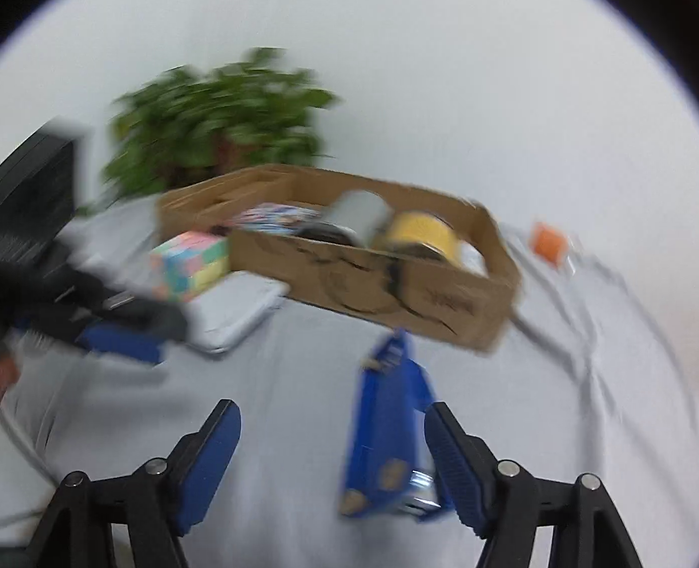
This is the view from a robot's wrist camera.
Am I right that the point at (338, 516) is closer to the camera than the point at (227, 259), or not?

Yep

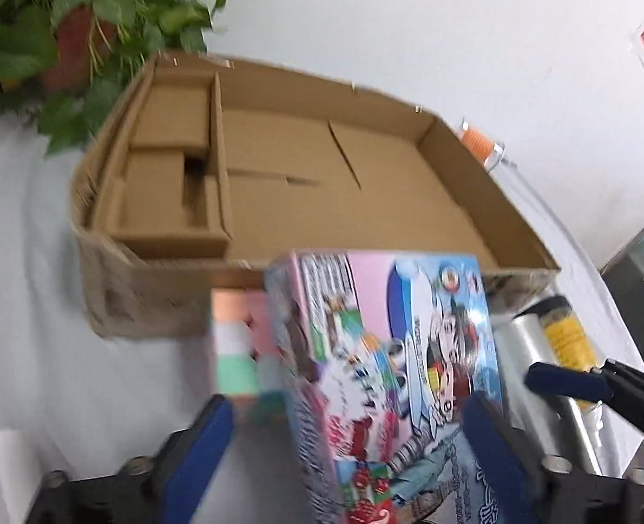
Am I right that the point at (286, 127) is closer to the camera than the point at (510, 171), or not?

Yep

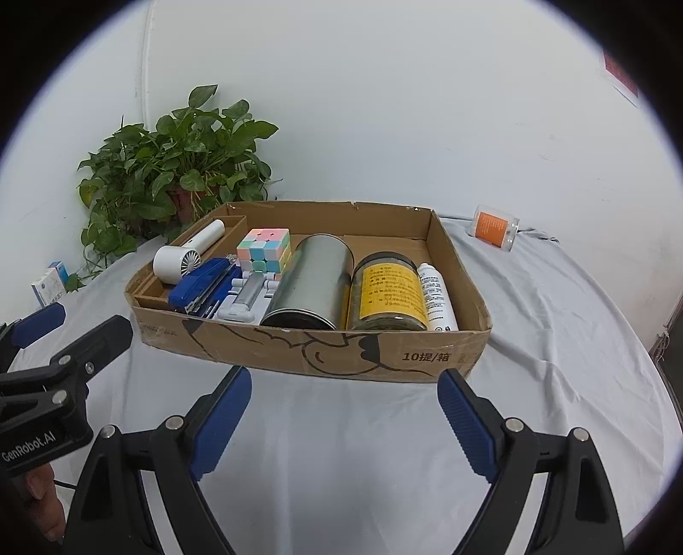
Am I right that the point at (381, 191) is closer to the camera than the point at (378, 477), or not?

Nope

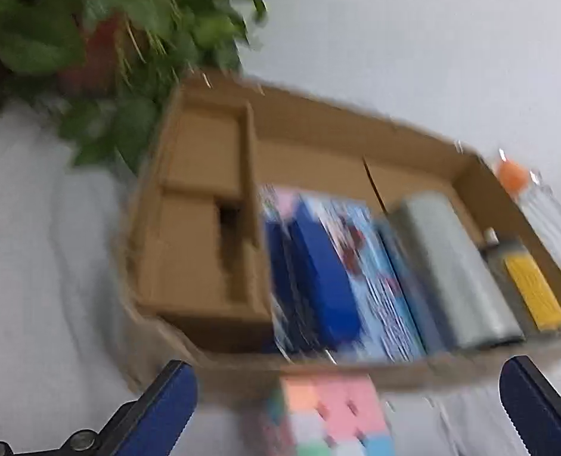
Am I right that the point at (507, 148) is closer to the camera than the point at (340, 416), or not?

Nope

